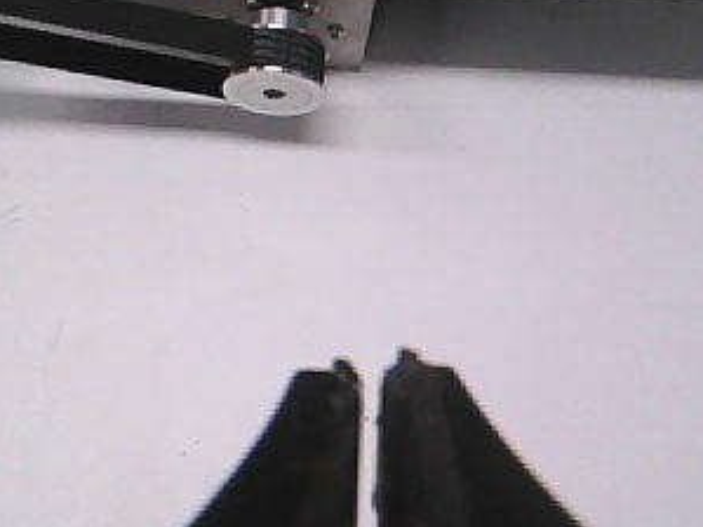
Operator: How far from the camera would you say point (x=563, y=337) is?
Robot: Looks like 32.5 cm.
Operator: What distance is point (x=687, y=321) from the camera at?
Robot: 32.7 cm.
Operator: Tell me the distance between the camera and point (x=269, y=175).
Robot: It's 33.4 cm away.
Operator: What's the camera depth reading for point (x=240, y=419)?
Robot: Estimated at 31.5 cm.
Operator: How much distance separates the camera from point (x=250, y=1)?
Robot: 29.8 cm.
